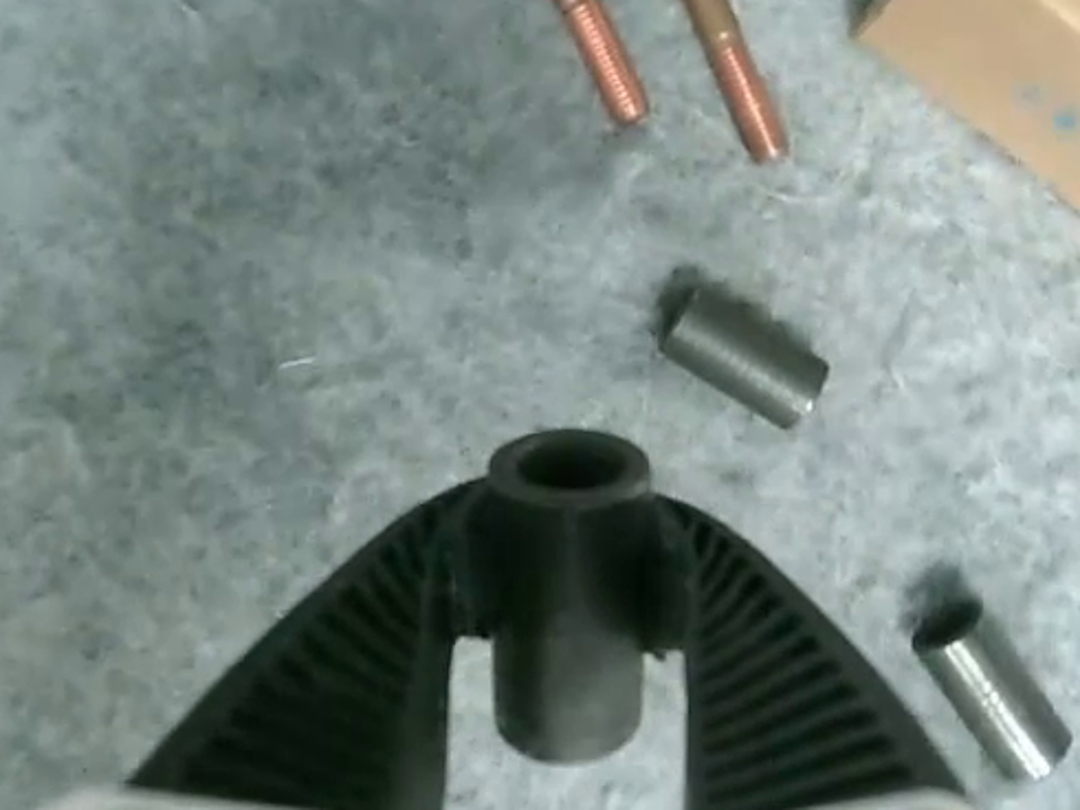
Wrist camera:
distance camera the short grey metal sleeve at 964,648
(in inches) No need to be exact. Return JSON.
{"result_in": 8}
